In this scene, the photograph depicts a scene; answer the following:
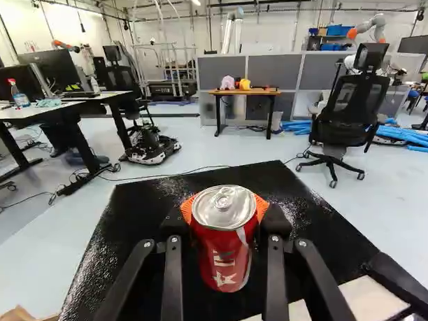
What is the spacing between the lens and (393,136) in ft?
7.387

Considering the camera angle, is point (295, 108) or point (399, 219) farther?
point (295, 108)

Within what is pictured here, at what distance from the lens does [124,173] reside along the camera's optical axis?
2013 mm

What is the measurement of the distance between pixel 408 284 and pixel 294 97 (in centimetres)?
315.8

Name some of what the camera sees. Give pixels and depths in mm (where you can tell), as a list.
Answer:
- red drink can [223, 264]
- wooden table [244, 92]: 2416 mm
- office chair [349, 112]: 1407 mm

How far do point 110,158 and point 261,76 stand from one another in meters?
2.621

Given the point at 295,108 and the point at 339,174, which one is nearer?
the point at 339,174

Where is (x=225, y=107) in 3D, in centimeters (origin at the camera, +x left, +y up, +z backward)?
(-22.1, 96.8, -313.8)

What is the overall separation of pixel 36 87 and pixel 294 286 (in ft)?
7.942

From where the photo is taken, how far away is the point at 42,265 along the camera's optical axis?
1074 millimetres

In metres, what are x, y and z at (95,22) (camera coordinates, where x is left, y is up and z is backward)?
(4.490, 5.252, -6.764)

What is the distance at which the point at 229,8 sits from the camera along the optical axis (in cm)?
596.2

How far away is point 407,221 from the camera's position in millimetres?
1165

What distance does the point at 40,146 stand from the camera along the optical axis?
288.5 cm

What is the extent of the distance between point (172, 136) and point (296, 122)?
221.1 centimetres

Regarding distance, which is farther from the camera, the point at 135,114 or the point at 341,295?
the point at 135,114

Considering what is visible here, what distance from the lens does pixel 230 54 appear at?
2.735 m

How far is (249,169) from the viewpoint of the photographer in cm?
48.0
